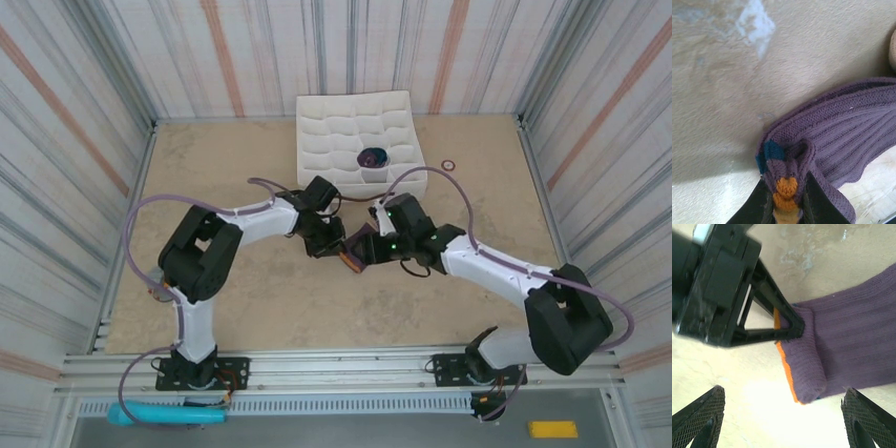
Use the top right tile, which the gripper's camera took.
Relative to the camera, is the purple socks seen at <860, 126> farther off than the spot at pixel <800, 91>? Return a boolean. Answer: true
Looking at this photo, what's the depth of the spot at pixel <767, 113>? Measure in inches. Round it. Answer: 3
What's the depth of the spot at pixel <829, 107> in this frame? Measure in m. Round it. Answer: 0.09
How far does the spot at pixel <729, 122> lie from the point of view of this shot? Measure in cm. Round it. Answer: 8
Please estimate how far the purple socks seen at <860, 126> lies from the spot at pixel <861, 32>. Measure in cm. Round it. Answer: 5
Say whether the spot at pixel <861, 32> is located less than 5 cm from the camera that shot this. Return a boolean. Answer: false
